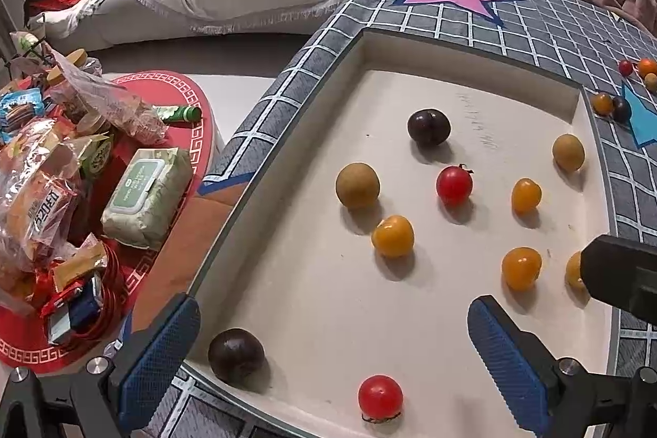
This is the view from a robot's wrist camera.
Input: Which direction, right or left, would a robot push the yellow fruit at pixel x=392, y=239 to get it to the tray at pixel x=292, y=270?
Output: left
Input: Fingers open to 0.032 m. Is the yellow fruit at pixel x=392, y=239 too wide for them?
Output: no
